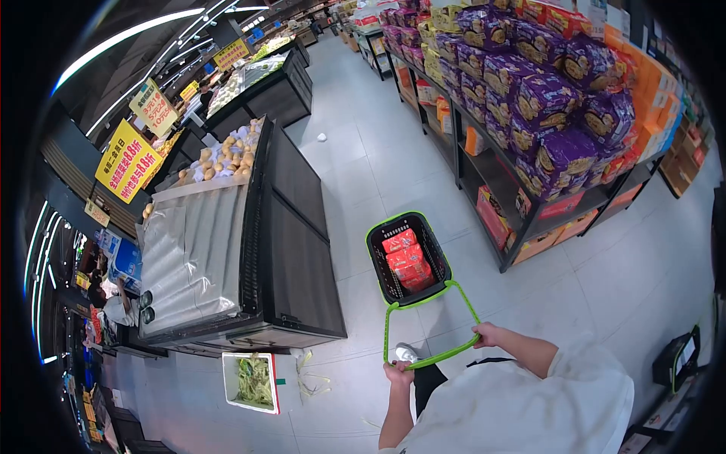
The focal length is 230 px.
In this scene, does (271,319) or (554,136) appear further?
(271,319)

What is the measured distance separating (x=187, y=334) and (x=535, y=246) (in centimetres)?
222.4

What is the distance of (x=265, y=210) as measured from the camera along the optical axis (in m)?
1.20

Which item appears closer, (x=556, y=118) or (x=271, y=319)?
(x=556, y=118)

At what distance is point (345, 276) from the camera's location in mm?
1808

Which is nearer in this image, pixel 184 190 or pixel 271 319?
pixel 271 319

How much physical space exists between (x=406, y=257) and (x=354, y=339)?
0.76 meters

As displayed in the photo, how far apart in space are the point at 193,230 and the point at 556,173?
164.4cm

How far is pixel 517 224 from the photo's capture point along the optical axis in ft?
3.46

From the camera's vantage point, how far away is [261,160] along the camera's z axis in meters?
1.33

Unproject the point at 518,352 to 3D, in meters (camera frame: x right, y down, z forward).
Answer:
(0.347, 0.270, 0.443)

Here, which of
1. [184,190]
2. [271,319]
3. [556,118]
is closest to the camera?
[556,118]

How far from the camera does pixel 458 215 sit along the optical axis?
1.83 m

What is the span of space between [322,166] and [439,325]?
2397 millimetres

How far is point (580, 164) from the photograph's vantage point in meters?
0.46

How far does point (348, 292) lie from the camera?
1794mm

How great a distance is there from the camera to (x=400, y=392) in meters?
0.55

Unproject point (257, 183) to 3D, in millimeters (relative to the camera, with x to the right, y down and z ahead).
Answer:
(-705, -347, 1204)

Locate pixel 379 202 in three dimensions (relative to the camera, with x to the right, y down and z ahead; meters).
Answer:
(0.023, -0.371, 2.130)

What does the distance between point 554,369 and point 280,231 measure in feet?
4.44

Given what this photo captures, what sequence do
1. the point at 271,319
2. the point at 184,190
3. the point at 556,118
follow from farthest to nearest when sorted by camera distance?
the point at 184,190, the point at 271,319, the point at 556,118

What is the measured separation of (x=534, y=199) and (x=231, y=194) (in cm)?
153.6

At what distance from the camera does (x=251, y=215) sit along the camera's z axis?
3.478ft
